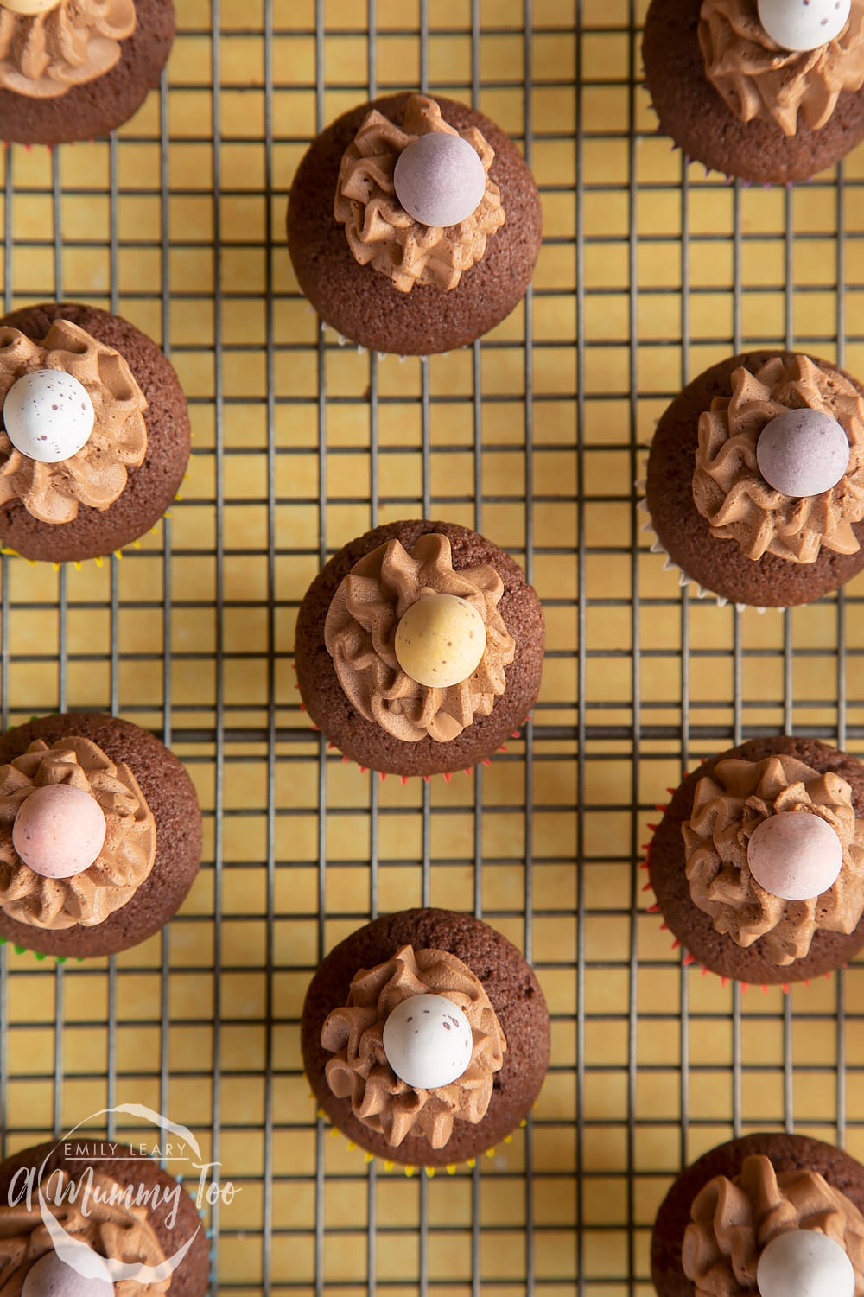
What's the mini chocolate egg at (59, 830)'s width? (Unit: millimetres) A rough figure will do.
approximately 18 mm
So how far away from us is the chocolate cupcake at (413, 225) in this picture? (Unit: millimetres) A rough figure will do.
approximately 320 mm
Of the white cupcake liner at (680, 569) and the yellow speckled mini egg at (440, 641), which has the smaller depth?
the yellow speckled mini egg
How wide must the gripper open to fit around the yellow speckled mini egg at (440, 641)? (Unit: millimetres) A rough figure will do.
approximately 19 mm
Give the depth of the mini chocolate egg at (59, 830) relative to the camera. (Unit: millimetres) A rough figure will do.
approximately 306 mm
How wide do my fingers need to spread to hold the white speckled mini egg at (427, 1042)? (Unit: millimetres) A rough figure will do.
approximately 18 mm
